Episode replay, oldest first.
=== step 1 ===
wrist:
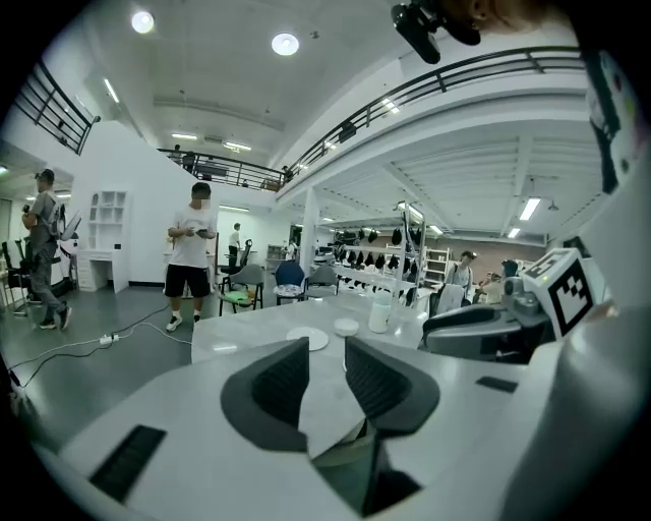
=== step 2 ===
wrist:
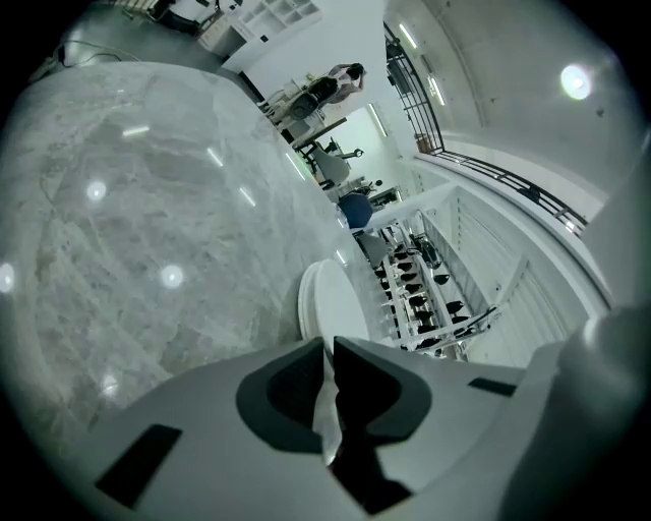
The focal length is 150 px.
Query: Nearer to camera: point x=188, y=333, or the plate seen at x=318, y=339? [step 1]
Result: The plate seen at x=318, y=339.
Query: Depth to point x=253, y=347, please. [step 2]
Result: 0.09 metres.
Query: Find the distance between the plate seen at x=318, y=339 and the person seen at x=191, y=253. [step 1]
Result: 1.67 metres.
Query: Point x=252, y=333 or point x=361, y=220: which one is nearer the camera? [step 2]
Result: Point x=252, y=333.
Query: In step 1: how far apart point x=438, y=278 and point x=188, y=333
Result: 7.03 metres.
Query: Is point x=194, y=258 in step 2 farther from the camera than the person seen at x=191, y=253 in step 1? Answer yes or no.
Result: No.
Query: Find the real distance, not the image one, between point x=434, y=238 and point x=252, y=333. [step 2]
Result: 2.63 metres.
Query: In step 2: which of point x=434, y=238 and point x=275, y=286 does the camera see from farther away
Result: Point x=434, y=238.
